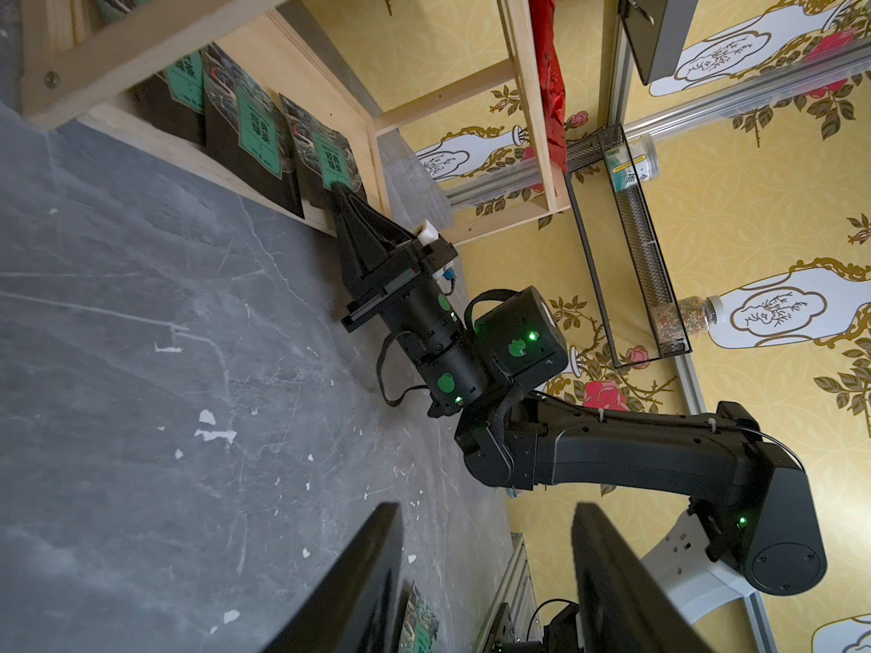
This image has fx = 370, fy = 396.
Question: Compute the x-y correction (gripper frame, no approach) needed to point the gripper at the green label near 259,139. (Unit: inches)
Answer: left 5.9 inches, up 3.0 inches

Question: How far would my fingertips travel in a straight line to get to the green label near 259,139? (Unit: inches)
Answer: 10.6 inches

